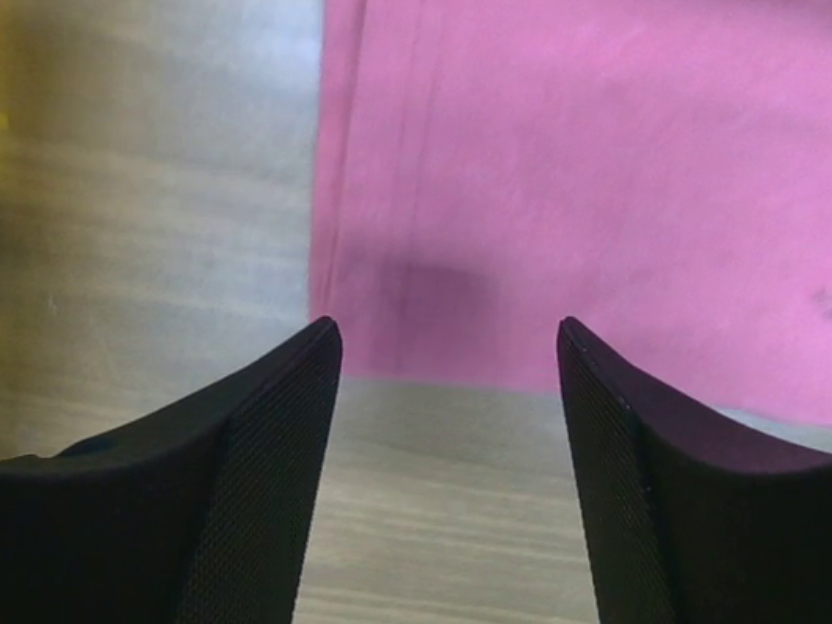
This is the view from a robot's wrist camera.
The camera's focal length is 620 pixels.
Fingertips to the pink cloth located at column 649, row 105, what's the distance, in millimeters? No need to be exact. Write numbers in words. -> Eighty-five millimetres
